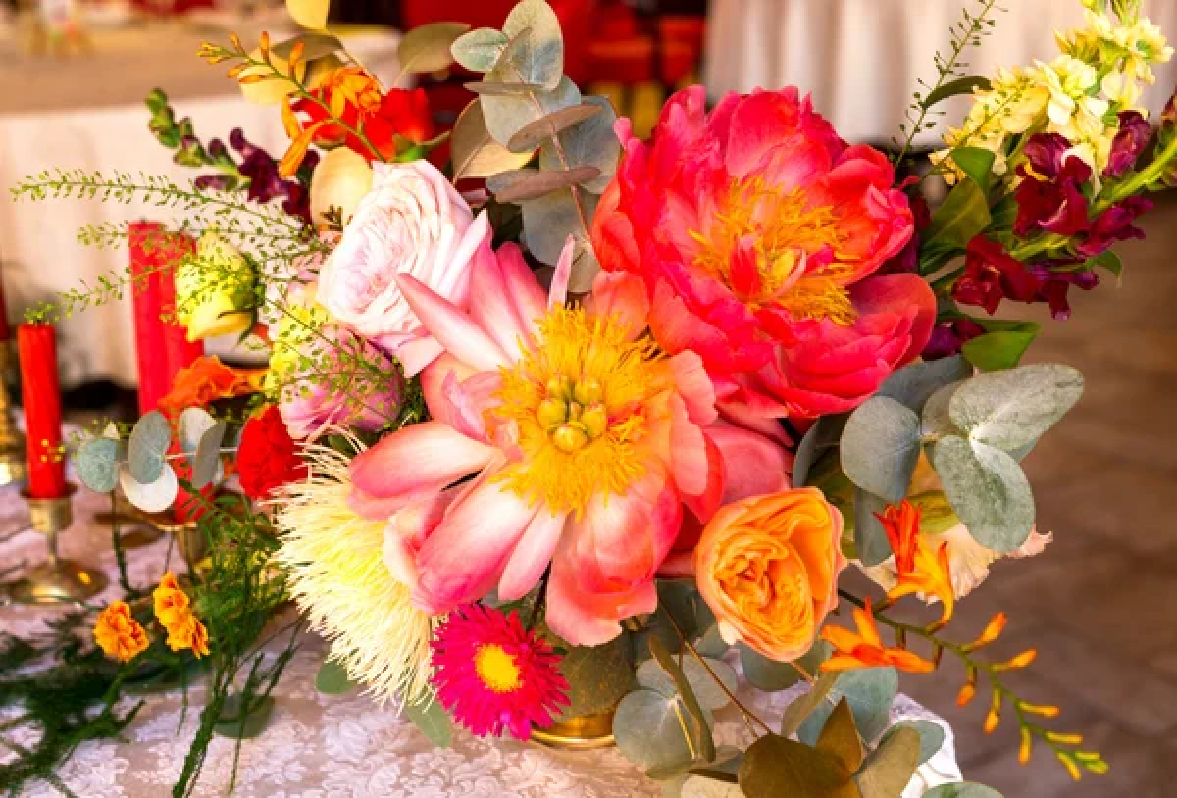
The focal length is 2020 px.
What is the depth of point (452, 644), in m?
0.793
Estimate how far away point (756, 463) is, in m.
0.776
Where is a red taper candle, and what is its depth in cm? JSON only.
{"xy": [157, 310], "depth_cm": 103.1}
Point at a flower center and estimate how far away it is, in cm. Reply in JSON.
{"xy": [577, 410], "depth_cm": 75.6}
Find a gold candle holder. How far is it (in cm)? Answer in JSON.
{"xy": [55, 567], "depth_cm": 107.3}
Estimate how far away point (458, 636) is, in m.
0.791
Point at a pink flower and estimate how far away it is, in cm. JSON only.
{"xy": [548, 453], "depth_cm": 75.6}
